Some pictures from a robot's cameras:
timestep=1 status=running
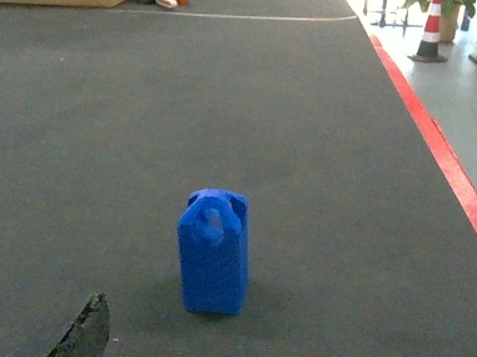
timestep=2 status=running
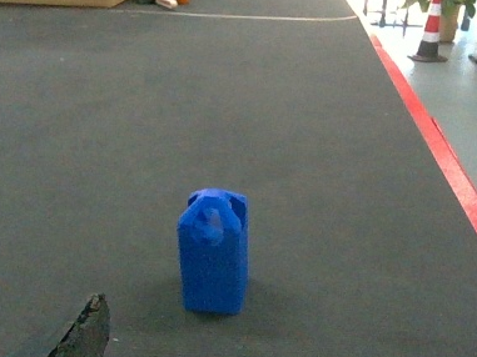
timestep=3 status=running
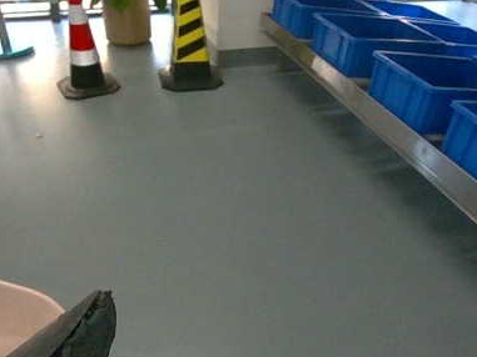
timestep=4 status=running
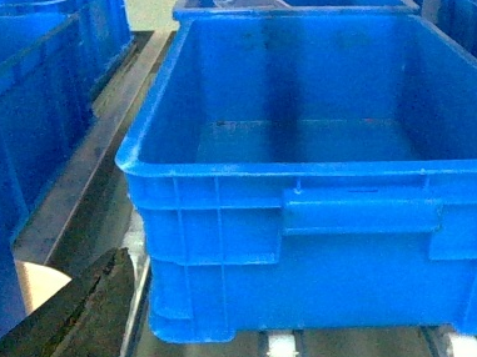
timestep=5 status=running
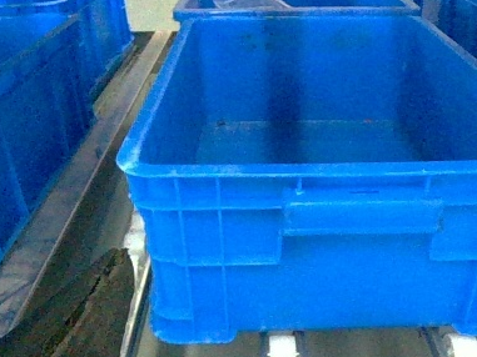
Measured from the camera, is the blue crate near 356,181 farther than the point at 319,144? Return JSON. {"result": false}
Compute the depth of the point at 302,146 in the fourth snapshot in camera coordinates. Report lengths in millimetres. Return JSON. {"result_mm": 711}
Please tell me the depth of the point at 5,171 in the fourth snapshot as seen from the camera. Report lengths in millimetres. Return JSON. {"result_mm": 521}
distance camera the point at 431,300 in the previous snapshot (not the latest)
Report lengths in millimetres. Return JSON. {"result_mm": 382}
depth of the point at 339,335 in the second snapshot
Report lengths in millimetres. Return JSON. {"result_mm": 366}
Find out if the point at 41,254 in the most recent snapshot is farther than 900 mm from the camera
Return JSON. {"result": false}
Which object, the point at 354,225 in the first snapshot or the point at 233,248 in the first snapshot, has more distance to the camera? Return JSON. {"result": "point at 354,225 in the first snapshot"}
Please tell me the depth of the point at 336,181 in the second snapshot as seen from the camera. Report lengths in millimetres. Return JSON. {"result_mm": 580}
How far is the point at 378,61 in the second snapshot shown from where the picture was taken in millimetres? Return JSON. {"result_mm": 1015}
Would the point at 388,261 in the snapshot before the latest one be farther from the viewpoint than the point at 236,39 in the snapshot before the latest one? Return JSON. {"result": false}
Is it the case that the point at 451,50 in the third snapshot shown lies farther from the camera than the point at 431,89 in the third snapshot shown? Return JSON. {"result": true}
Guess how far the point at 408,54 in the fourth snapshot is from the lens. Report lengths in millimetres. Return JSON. {"result_mm": 691}
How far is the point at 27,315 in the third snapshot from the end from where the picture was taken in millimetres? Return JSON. {"result_mm": 285}
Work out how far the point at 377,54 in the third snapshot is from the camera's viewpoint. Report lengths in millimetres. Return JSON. {"result_mm": 1800}
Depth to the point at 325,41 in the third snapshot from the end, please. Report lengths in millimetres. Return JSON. {"result_mm": 2129}
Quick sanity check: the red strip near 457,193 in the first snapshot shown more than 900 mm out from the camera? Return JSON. {"result": false}
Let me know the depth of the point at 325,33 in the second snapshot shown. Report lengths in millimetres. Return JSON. {"result_mm": 1230}
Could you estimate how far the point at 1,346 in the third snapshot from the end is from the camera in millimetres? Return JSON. {"result_mm": 277}
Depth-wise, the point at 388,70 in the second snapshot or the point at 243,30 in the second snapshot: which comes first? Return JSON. {"result": "point at 388,70 in the second snapshot"}
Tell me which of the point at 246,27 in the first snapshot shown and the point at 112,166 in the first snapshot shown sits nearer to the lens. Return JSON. {"result": "point at 112,166 in the first snapshot shown"}
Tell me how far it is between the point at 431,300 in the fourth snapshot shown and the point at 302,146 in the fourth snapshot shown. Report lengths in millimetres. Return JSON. {"result_mm": 362}
